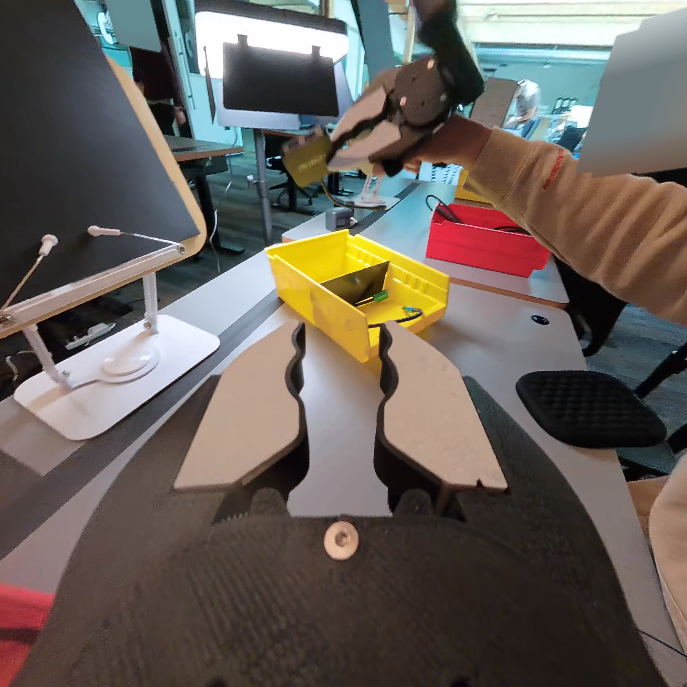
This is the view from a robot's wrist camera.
Q1. Depth check: which is nearer the camera, the surface at (441, 22) or the surface at (585, 487)?
A1. The surface at (441, 22) is nearer the lens.

Q2. Give me the range from the camera to the surface at (175, 105). (Unit: centimetres) Round it.
A2. 319 centimetres or so.

Q3. Give me the range from the camera to the surface at (268, 378). (Unit: centimetres) Round it.
A3. 9 centimetres or so.

Q4. Estimate, in the real 3D scene, the distance from the surface at (268, 378) to the surface at (198, 115). (Unit: centimetres) Round it.
A4. 627 centimetres

Q5. Which is nearest the camera out of the surface at (39, 536) and the surface at (198, 115)?
A5. That would be the surface at (39, 536).

Q6. how far away is the surface at (175, 105) from the surface at (39, 536)
(Unit: centimetres) Round it.
A6. Just about 435 centimetres.

Q7. What's the camera depth reading for the surface at (30, 119) (centimetres)? Round it.
A7. That's 28 centimetres.

Q8. Based on this photo, what's the distance between the surface at (585, 487) and the surface at (30, 119) (centimetres)? Round it.
A8. I get 71 centimetres.

